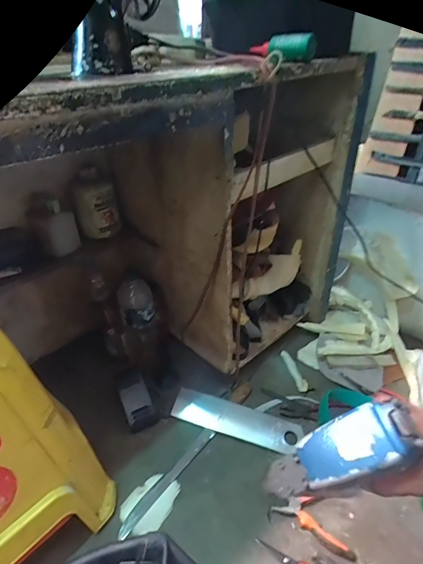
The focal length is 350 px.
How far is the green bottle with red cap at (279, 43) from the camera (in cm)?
58.9
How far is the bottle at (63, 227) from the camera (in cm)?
77.6
